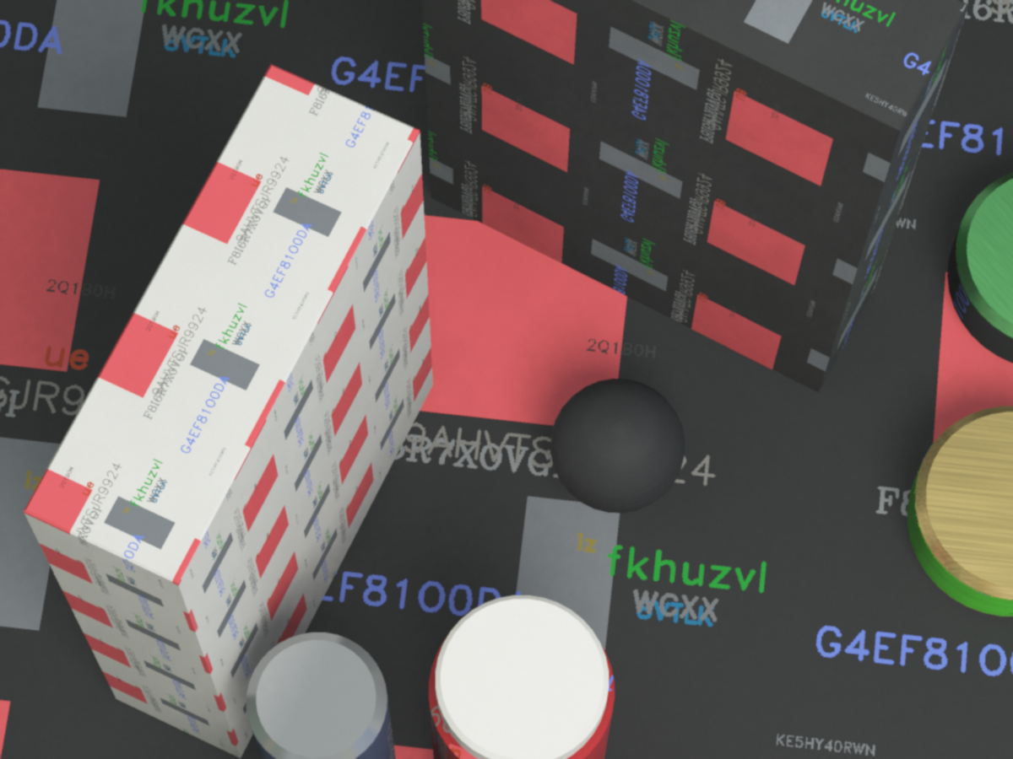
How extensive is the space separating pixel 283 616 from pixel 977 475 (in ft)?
0.972

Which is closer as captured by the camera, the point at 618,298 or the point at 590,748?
the point at 590,748

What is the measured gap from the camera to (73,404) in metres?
1.339

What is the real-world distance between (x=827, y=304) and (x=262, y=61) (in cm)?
30.1

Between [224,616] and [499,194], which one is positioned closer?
[224,616]

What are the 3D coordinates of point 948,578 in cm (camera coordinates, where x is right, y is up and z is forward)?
(18.4, -8.3, 129.1)

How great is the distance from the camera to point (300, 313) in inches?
41.71

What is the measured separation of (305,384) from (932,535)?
325 millimetres

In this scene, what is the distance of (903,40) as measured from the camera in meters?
1.085

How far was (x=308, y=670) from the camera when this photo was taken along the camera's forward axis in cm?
116.3

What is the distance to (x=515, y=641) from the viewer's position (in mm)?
1156

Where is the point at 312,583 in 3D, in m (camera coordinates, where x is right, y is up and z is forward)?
(-0.080, -0.084, 1.271)

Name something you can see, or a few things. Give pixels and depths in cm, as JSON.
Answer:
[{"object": "jar", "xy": [521, 685], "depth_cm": 115.1}, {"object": "box", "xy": [246, 409], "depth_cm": 104.8}]

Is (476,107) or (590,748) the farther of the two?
(476,107)

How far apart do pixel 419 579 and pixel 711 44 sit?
1.054 feet

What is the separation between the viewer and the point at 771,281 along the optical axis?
1256 mm

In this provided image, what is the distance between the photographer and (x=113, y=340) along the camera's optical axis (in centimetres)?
134.8

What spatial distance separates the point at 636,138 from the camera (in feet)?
3.926
